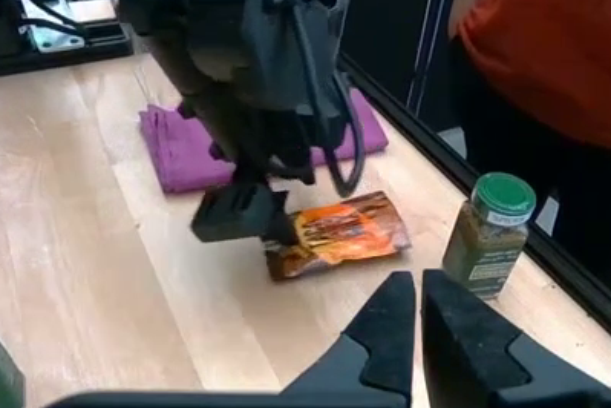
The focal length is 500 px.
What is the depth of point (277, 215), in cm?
38.8
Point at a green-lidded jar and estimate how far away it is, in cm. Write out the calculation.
Pixel: (489, 236)
Edges: (457, 222), (523, 245)
Size in the image = sqrt((523 - 457)^2 + (245 - 222)^2) = 70 px
True size ≈ 5.2 cm
Distance from the camera = focal length * true size / size in the image = 500 * 5.2 / 70 = 37.1 cm
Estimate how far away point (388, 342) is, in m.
0.070
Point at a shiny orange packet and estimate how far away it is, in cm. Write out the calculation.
Pixel: (352, 230)
Edges: (266, 252), (399, 219)
Size in the image = sqrt((399 - 266)^2 + (252 - 219)^2) = 137 px
True size ≈ 12.2 cm
Distance from the camera = focal length * true size / size in the image = 500 * 12.2 / 137 = 44.5 cm
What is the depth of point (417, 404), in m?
0.346
